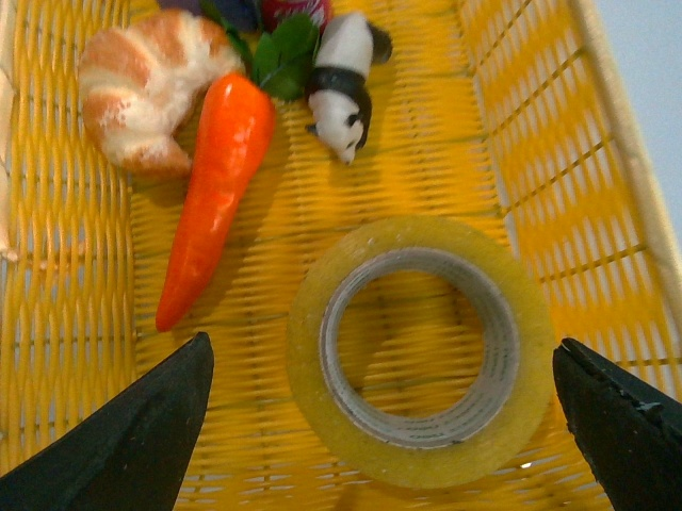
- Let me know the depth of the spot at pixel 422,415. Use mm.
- 216 mm or so.
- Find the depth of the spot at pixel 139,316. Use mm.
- That's 239 mm.
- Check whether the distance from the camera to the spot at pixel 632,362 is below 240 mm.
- yes
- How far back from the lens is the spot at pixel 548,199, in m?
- It's roughly 0.208 m from the lens.
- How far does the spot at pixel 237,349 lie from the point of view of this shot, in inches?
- It's roughly 9.1 in from the lens.
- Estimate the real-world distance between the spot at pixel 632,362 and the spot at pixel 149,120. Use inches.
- About 10.1 in.
